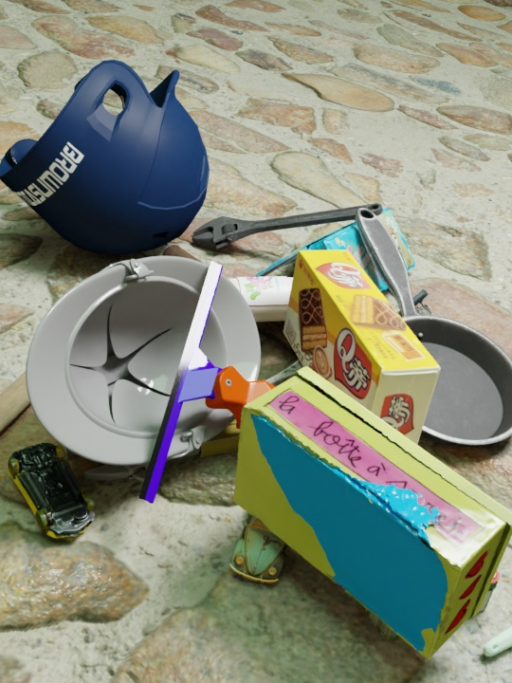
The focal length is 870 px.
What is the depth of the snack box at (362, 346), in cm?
88.7
